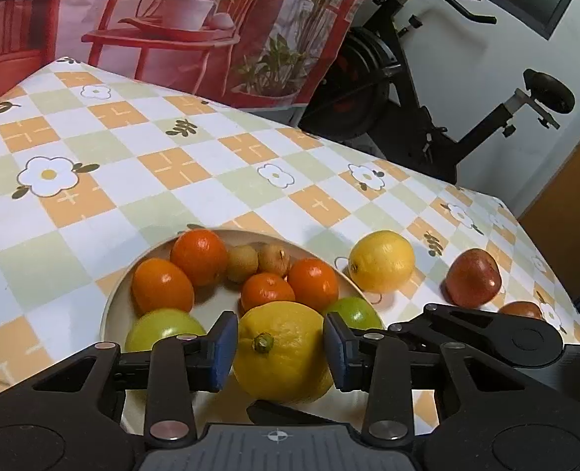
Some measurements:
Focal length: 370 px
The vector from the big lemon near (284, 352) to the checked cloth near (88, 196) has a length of 218 millimeters.
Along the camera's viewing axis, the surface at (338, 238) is 368 millimeters out.
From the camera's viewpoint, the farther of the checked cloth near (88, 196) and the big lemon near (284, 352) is the checked cloth.
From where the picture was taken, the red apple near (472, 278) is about 344 millimeters away.
